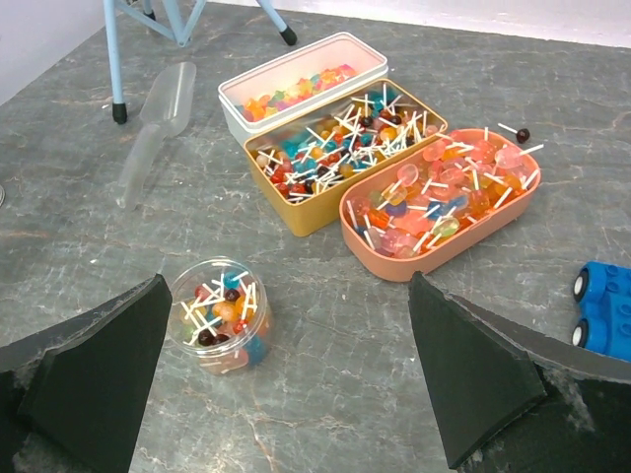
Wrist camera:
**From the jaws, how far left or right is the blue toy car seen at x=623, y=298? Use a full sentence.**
To be in line with the blue toy car seen at x=623, y=298, the fingertips should slide 250 millimeters to the right.

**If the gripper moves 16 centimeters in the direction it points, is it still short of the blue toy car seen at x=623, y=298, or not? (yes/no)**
No

